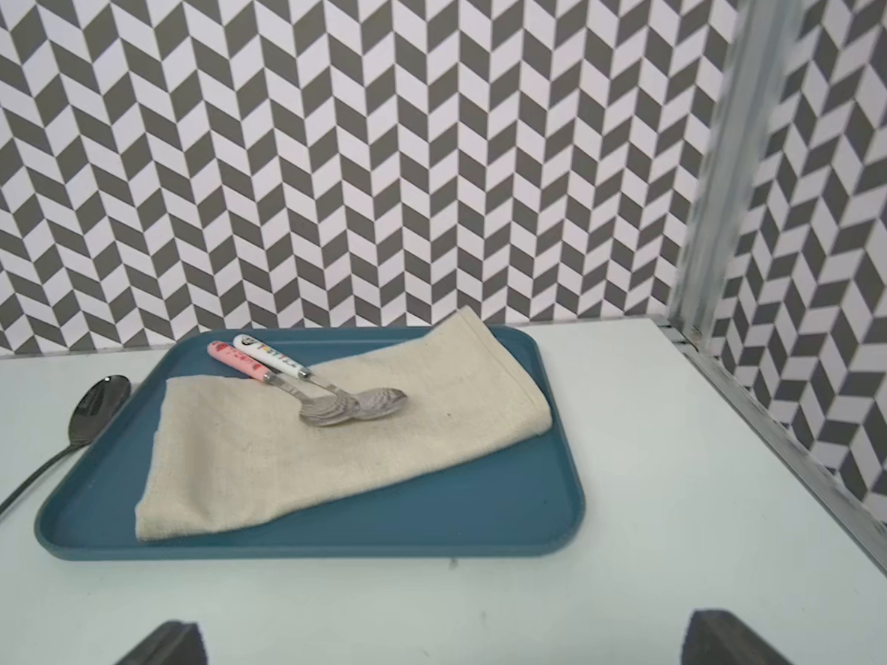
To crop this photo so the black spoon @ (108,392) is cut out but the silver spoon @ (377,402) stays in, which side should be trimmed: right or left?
Left.
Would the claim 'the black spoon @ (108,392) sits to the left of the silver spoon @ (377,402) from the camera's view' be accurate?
Yes.
